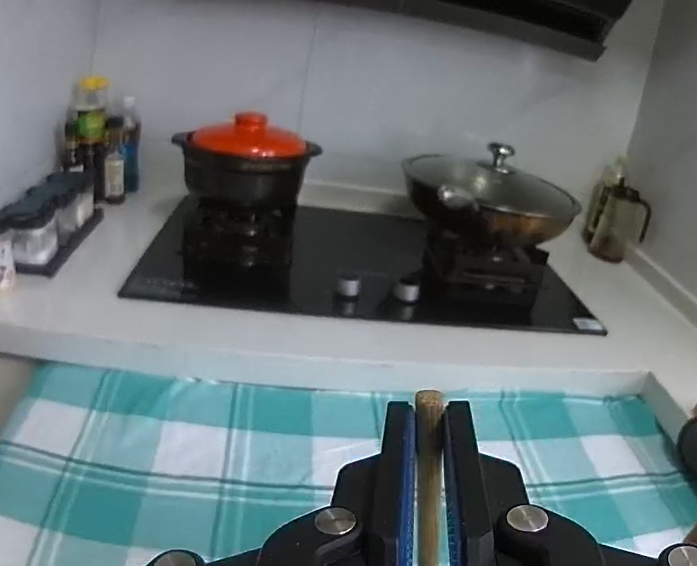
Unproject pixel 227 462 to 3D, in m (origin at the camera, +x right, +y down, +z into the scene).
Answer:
(-0.132, 0.188, 0.519)

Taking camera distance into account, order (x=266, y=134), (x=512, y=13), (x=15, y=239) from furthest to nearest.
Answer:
(x=512, y=13)
(x=266, y=134)
(x=15, y=239)

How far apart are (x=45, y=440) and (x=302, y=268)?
0.46 meters

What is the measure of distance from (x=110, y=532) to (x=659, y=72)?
1.30 meters

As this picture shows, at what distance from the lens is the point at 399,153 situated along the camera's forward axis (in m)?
1.10

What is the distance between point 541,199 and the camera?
2.585 feet

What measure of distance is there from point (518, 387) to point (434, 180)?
1.119 feet

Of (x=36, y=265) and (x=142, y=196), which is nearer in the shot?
(x=36, y=265)

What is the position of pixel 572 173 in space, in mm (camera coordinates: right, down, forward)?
(523, -263, 1129)

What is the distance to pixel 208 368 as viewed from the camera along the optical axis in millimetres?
618

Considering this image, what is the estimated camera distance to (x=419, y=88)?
3.392ft

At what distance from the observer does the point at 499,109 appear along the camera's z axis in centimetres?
105.8

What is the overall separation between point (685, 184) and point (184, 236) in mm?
951

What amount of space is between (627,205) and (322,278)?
0.70 m

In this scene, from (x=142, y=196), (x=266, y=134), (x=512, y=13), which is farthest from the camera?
(x=142, y=196)

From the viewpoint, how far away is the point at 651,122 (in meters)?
1.00

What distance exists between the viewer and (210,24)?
37.22 inches

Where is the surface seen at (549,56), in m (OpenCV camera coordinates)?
(0.428, -0.502, 1.004)

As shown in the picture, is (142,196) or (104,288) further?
(142,196)

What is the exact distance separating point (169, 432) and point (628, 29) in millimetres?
1201

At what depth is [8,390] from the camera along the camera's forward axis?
631 mm

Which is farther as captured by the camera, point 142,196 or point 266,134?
point 142,196

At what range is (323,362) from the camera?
2.050 ft
